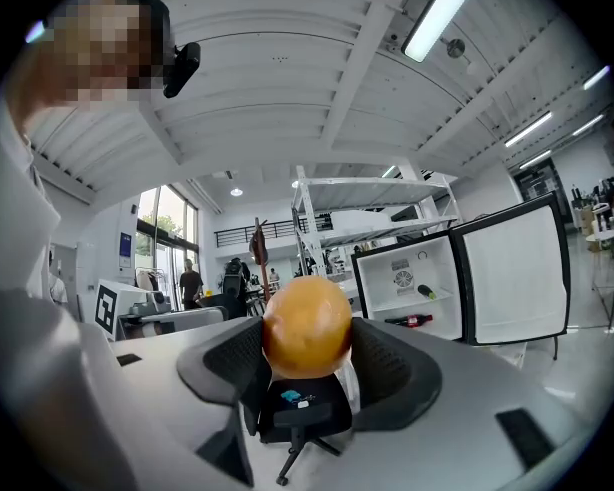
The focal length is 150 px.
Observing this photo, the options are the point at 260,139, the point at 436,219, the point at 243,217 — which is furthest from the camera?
the point at 243,217

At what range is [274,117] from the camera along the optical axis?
1.340 meters

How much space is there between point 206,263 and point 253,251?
535.0cm

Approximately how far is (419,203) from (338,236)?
1.895 meters

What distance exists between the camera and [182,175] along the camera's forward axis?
1.462 meters

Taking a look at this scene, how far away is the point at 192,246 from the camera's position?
15.311 feet

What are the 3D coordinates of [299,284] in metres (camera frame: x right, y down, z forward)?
(-0.006, 0.030, 0.113)

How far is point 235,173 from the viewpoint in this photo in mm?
4470

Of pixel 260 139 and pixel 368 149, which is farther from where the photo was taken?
pixel 368 149

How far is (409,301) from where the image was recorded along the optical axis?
596 mm

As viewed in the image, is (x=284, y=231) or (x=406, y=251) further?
(x=284, y=231)

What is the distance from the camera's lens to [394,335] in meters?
0.073

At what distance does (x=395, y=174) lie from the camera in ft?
14.024

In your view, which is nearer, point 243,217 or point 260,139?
point 260,139

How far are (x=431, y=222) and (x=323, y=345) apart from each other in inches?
67.01

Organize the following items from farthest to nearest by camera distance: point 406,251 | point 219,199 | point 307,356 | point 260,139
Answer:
point 219,199 > point 260,139 > point 406,251 > point 307,356

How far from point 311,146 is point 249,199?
5.246 meters

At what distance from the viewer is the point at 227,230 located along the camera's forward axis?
6257 millimetres

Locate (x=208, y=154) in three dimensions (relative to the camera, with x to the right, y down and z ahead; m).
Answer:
(-1.181, -1.089, 1.454)

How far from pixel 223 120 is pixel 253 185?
4.412m

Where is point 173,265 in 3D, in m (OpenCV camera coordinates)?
(-3.979, 0.614, 3.627)

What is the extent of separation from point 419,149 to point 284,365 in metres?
3.398

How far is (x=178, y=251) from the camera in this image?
155.93 inches
